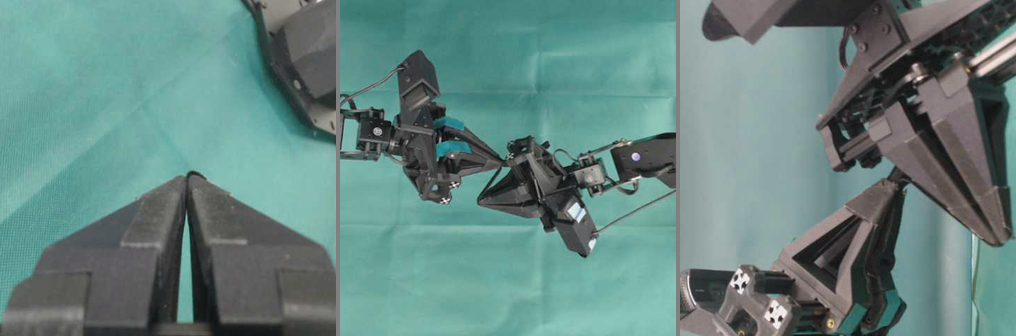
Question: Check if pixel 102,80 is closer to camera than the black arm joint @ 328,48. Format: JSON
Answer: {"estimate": true}

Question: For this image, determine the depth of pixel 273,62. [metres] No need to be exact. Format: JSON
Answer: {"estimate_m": 0.53}

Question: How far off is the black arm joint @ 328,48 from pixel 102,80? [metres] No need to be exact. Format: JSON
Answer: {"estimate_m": 0.31}

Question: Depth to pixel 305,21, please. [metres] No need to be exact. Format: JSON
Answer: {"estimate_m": 0.56}

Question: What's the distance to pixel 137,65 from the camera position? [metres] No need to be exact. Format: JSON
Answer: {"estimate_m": 0.38}

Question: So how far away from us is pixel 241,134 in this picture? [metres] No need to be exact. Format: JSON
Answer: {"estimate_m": 0.45}

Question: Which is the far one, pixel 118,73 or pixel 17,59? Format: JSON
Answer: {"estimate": "pixel 118,73"}

